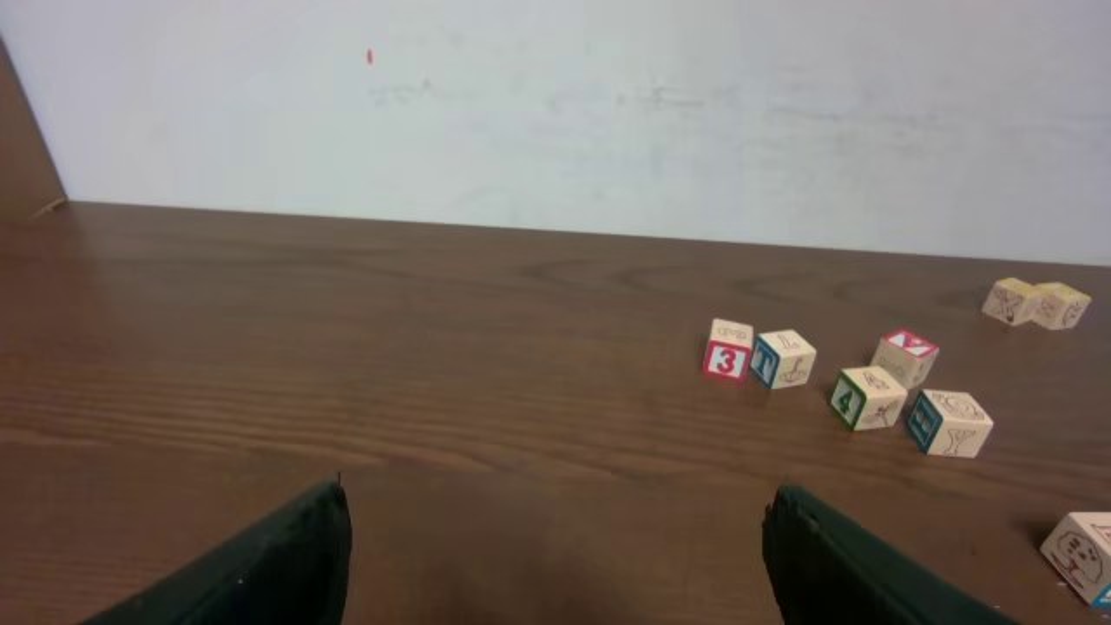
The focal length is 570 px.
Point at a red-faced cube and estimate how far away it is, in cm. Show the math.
Pixel: (731, 335)
Endpoints: (724, 375), (734, 324)
Apparent span = √((734 − 724)² + (375 − 324)²) = 52 px
Physical span ≈ 3.8 cm
Distance = focal length × physical span ÷ apparent span = 570 × 3.8 ÷ 52 = 41.7 cm
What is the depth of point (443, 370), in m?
0.40
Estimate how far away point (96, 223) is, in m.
0.60
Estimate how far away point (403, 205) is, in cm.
62.6
